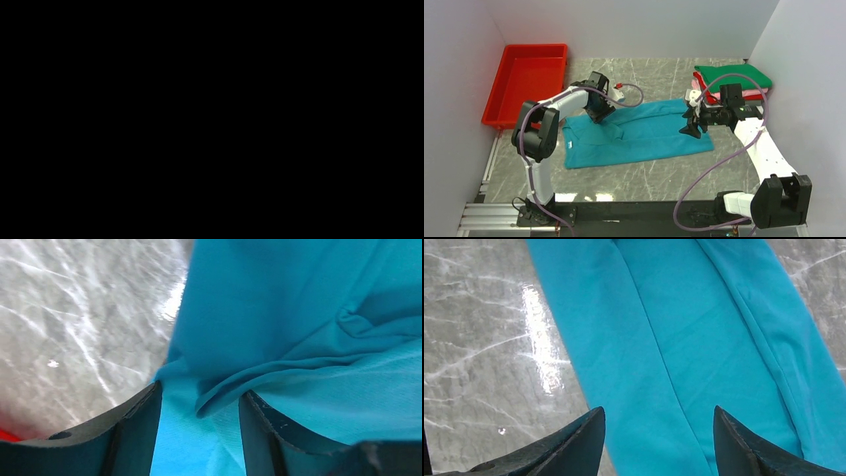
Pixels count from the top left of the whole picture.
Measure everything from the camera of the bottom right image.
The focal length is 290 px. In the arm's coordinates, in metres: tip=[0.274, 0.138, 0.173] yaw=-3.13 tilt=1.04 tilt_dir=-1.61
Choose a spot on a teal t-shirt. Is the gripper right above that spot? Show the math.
Teal t-shirt: at (677, 336)
Where the gripper would land: (650, 421)
Offset right in the picture ≈ 0.028 m
Offset up in the picture ≈ 0.093 m
Picture right, in the arm's axes = (cos(yaw), sin(yaw)) = (cos(-3.13), sin(-3.13)) = (-1.000, -0.012)
Picture up, in the arm's axes = (-sin(yaw), cos(yaw)) = (0.012, -1.000)
Move = offset right × picture right + offset up × picture up = 0.028 × (-1.000, -0.012) + 0.093 × (0.012, -1.000) = (-0.027, -0.093) m
Goal = tip + move = (0.274, 0.138) + (-0.027, -0.093) = (0.247, 0.045) m
Distance to move = √((-0.027)² + (-0.093)²) = 0.097 m
Lined up (within 0.02 m)? 0.097 ≥ 0.02, so no
